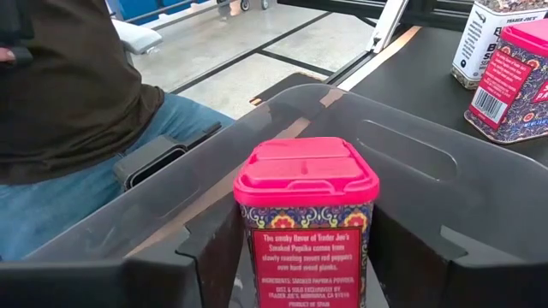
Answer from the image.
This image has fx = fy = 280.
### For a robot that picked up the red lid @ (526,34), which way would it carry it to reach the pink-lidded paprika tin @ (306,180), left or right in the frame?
left

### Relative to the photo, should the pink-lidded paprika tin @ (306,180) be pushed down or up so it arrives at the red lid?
up

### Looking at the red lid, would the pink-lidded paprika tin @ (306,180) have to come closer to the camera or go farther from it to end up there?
farther

